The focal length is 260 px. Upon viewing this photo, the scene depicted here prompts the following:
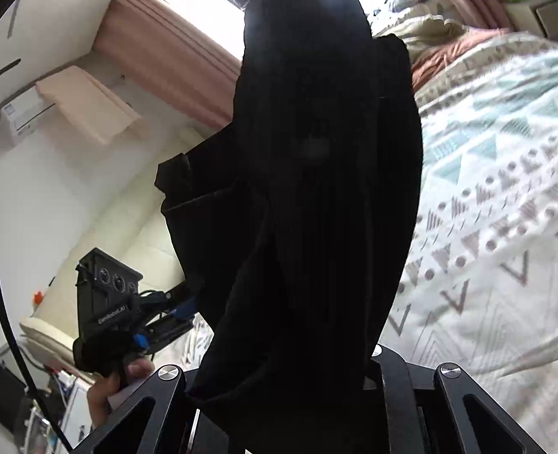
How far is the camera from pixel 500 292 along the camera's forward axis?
189 millimetres

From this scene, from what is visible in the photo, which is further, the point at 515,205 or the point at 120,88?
the point at 120,88

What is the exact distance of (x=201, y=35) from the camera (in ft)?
4.35

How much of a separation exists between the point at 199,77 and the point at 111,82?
0.86 m

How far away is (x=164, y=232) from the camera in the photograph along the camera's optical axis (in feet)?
4.75

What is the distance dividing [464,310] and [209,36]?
186.1 cm

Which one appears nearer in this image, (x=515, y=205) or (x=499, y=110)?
(x=515, y=205)

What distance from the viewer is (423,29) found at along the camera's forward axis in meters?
0.72

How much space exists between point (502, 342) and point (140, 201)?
5.679ft

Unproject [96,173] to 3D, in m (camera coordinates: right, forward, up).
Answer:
(-1.221, 1.397, 0.358)

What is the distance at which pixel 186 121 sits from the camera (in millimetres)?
1941

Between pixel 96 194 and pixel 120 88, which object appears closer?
pixel 96 194

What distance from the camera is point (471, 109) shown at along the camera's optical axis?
0.40 meters

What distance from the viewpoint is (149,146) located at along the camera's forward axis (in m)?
1.74

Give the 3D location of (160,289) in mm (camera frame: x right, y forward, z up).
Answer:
(-638, 1269, -323)

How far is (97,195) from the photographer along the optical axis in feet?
4.44

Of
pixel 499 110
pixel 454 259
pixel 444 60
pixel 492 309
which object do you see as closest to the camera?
pixel 492 309

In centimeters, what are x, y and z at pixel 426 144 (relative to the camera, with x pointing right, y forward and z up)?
(30.7, 47.1, 17.8)

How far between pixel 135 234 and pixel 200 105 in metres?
1.05

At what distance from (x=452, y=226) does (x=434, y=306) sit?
12.1cm

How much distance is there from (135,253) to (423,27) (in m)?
1.79

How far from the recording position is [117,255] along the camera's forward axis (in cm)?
126.1

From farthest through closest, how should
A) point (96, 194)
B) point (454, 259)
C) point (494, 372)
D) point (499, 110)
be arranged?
1. point (96, 194)
2. point (499, 110)
3. point (454, 259)
4. point (494, 372)
